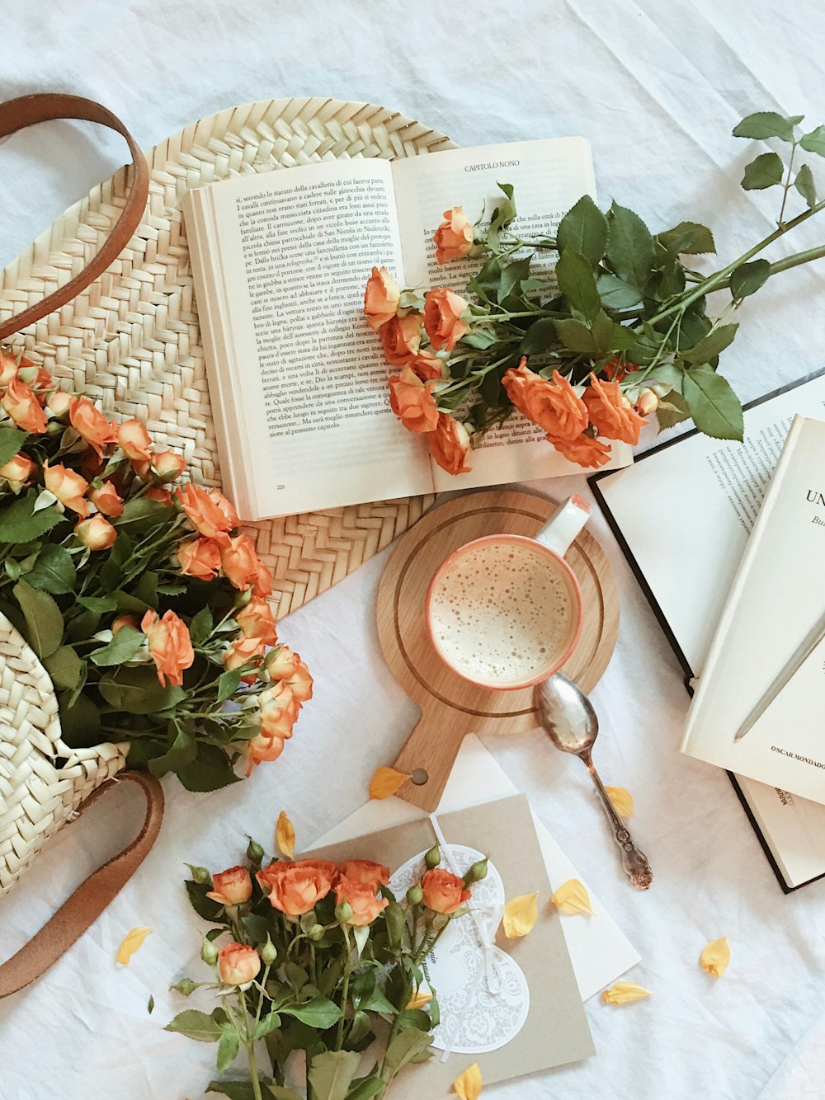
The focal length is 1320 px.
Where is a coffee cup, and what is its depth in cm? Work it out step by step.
Location: (510, 605)
Opposite edges: (459, 674), (584, 500)
Apparent size = √((584 - 459)² + (674 - 500)²) = 214 px
Real size ≈ 12.7 cm
Depth = focal length · real size / apparent size = 1320 · 12.7 / 214 = 78.3 cm
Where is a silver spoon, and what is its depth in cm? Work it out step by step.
Location: (580, 740)
Opposite edges: (549, 679), (646, 888)
Apparent size = √((646 - 549)² + (888 - 679)²) = 230 px
Real size ≈ 13.9 cm
Depth = focal length · real size / apparent size = 1320 · 13.9 / 230 = 79.8 cm
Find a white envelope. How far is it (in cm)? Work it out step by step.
Location: (488, 787)
Opposite edges: (389, 797), (636, 962)
Apparent size = √((636 - 389)² + (962 - 797)²) = 297 px
Real size ≈ 18.0 cm
Depth = focal length · real size / apparent size = 1320 · 18.0 / 297 = 80.0 cm
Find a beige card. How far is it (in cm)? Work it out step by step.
Location: (475, 979)
Opposite edges: (455, 814), (520, 1076)
Apparent size = √((520 - 455)² + (1076 - 814)²) = 270 px
Real size ≈ 16.2 cm
Depth = focal length · real size / apparent size = 1320 · 16.2 / 270 = 79.2 cm
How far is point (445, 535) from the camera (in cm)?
80.7
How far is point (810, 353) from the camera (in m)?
0.817
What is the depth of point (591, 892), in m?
0.805
